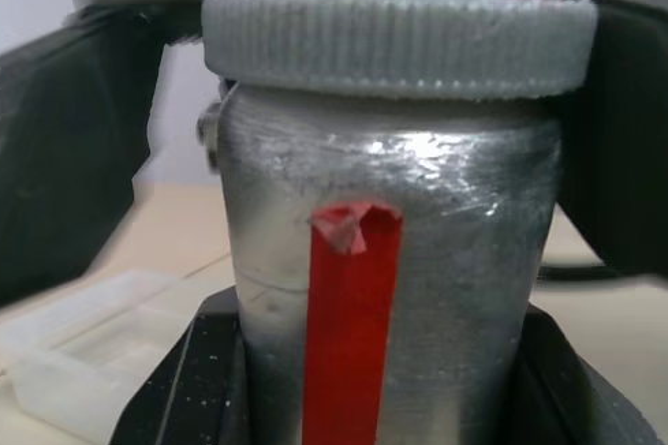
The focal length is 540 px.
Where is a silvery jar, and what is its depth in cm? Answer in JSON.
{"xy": [391, 350], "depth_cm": 6.2}
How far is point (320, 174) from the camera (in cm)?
5.9
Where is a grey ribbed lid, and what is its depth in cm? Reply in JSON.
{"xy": [402, 42], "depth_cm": 5.3}
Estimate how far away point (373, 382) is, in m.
0.06
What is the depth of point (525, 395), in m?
0.07
